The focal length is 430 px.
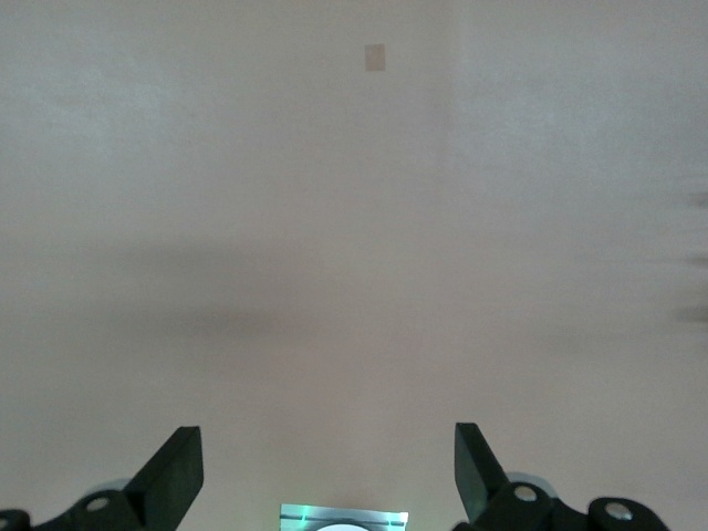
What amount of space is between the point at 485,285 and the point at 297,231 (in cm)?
25.8

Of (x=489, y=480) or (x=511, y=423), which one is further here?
(x=511, y=423)

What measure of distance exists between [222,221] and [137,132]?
0.152 m

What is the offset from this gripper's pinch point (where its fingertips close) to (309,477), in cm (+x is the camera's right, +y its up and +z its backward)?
(-6.2, -24.7, -47.3)

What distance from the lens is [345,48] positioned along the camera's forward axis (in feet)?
1.675

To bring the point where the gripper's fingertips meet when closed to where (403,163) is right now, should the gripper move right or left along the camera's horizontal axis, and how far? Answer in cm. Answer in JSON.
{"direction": "right", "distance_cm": 6.8}

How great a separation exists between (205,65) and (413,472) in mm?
621

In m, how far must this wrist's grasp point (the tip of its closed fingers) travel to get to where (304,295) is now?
0.418

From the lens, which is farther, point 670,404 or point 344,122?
point 670,404

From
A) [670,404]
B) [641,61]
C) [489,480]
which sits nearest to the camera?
[489,480]

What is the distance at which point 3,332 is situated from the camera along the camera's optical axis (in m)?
0.597

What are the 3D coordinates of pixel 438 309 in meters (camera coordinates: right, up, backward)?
(0.109, -0.052, -0.577)

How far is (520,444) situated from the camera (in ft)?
2.029

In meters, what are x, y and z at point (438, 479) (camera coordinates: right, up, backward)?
(0.121, -0.311, -0.633)

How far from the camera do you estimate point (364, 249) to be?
0.562 m

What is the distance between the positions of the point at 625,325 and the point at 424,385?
0.934 ft

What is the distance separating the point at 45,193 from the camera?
0.554 m

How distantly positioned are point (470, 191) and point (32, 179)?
56.5 centimetres

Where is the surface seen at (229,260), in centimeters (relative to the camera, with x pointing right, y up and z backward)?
(-17.0, 1.3, -56.9)

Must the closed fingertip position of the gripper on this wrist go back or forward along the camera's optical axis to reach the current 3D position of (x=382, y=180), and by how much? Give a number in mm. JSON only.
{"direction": "forward", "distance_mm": 379}

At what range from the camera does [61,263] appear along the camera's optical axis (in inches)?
22.60

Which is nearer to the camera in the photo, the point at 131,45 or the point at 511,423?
the point at 131,45

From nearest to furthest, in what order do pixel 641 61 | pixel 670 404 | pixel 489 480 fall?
1. pixel 489 480
2. pixel 641 61
3. pixel 670 404

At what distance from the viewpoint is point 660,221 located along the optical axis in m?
0.546

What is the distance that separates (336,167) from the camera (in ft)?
1.774

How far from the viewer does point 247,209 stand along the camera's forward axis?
55.4 centimetres

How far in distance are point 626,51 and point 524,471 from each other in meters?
0.575
